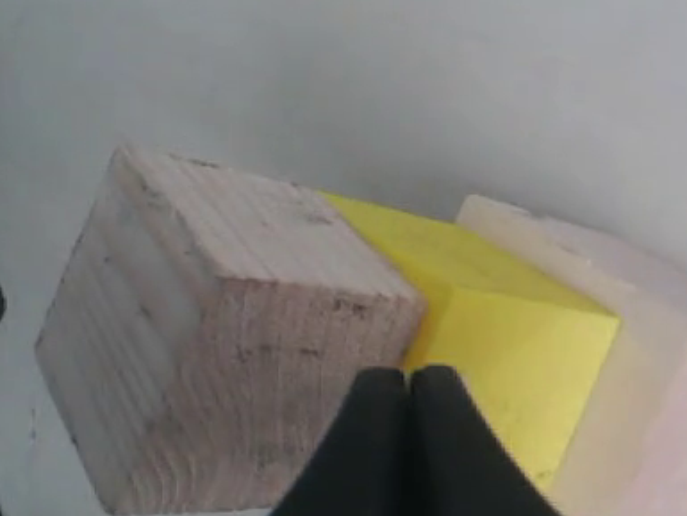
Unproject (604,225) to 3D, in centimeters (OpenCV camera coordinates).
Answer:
(9.3, -1.1, 31.0)

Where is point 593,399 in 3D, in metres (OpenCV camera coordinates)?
(0.060, 0.034, 0.212)

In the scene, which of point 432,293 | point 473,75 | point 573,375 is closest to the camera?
point 432,293

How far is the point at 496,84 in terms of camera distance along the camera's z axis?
0.36 m

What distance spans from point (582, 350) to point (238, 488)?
0.09m

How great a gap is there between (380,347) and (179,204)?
0.05m

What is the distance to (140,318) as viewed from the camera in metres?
0.16

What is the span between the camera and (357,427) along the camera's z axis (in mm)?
99

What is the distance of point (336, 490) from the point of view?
0.286 feet

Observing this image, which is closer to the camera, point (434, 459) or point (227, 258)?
point (434, 459)

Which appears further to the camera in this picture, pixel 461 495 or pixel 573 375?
pixel 573 375

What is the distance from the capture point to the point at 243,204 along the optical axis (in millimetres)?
178

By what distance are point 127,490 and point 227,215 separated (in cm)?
5.0

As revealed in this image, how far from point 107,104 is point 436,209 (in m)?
0.35

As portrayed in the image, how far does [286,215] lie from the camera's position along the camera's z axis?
183 mm

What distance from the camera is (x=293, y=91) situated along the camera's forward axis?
0.47 m

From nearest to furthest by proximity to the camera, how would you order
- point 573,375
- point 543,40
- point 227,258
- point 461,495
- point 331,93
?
point 461,495 < point 227,258 < point 573,375 < point 543,40 < point 331,93

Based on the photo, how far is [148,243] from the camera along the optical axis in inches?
6.32

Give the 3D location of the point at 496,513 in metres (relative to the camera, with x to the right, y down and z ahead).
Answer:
(0.014, 0.023, 0.082)

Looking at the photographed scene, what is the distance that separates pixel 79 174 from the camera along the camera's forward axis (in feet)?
2.16

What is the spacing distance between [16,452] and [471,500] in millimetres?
634

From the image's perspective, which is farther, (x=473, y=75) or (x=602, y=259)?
(x=473, y=75)

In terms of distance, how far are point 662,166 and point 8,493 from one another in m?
0.54
